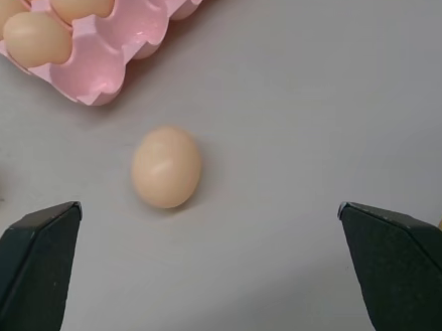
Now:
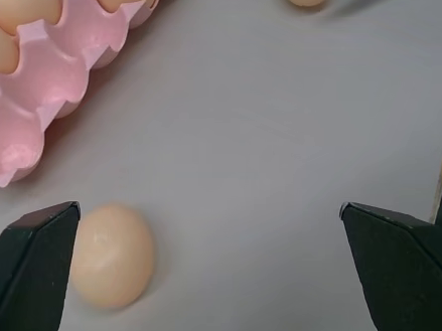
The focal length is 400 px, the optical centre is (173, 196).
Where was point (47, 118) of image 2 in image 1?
[129, 54]
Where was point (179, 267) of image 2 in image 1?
[221, 187]
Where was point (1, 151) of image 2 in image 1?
[90, 81]
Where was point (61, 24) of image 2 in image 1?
out of view
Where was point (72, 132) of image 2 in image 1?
[150, 72]
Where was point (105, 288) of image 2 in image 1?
[156, 188]
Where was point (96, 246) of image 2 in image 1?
[153, 155]
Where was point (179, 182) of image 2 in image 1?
[233, 121]
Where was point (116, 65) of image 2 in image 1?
[196, 18]
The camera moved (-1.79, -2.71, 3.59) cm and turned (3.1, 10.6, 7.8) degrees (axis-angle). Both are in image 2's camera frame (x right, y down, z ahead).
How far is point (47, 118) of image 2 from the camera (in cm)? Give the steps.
Match in image 1: (129, 54)
Lens distortion: small
Corrected for the turn = (129, 54) rotated by (-3.1, -10.6, -7.8) degrees = (35, 85)
Shift in y = 85 - 118 = -33 px
Pixels from centre = 85 - 196 = -111 px
Depth = (focal length * move down - pixels from centre * move ahead) / shift = (400 * (-2.71) - (-111) * 3.59) / (-33) = (-1084 - (-398.49)) / (-33) = -685.51 / (-33) = 20.8 cm
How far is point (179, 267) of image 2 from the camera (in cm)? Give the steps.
Match in image 1: (221, 187)
Lens distortion: small
Corrected for the turn = (221, 187) rotated by (-3.1, -10.6, -7.8) degrees = (147, 207)
Shift in y = 207 - 267 = -60 px
Pixels from centre = 207 - 196 = 11 px
Depth = (focal length * move down - pixels from centre * move ahead) / shift = (400 * (-2.71) - 11 * 3.59) / (-60) = (-1084 - 39.49) / (-60) = -1123.49 / (-60) = 18.7 cm
